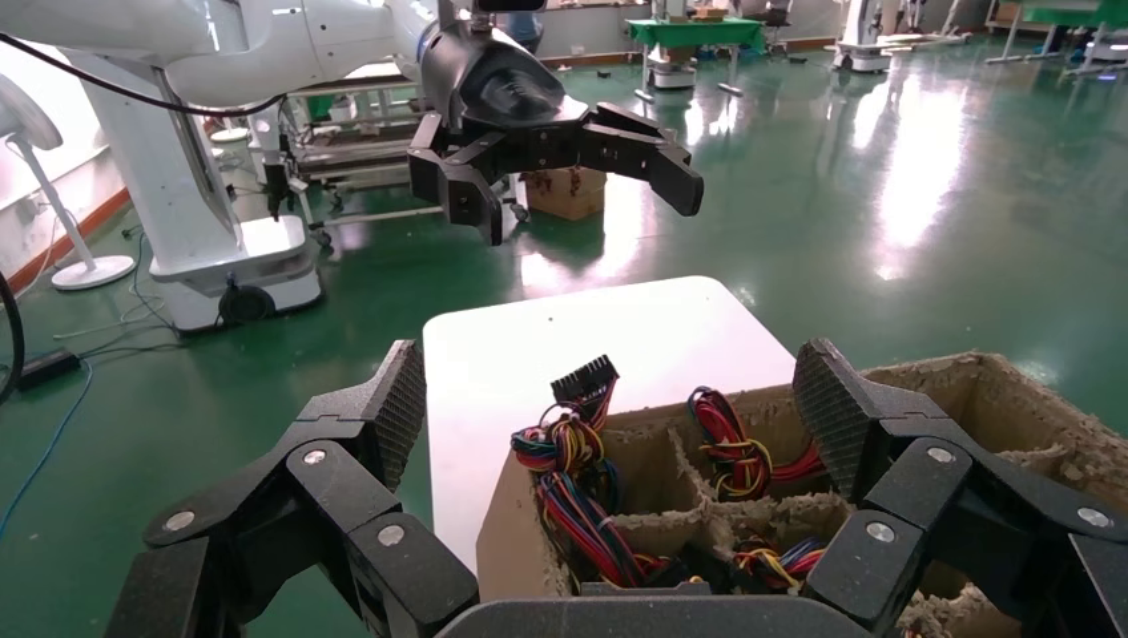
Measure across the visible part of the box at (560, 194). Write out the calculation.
Real size: about 41.2 cm
Opposite edges: (527, 194), (603, 194)
Size in the image = 603 - 527 = 76 px
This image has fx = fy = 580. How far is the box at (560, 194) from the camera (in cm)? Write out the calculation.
Distance = focal length * real size / size in the image = 580 * 41.2 / 76 = 314.4 cm
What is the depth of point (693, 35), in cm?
522.6
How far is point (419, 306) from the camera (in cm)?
245.2
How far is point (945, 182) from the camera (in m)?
3.49
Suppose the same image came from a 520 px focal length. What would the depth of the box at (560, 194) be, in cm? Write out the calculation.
Distance = focal length * real size / size in the image = 520 * 41.2 / 76 = 281.9 cm
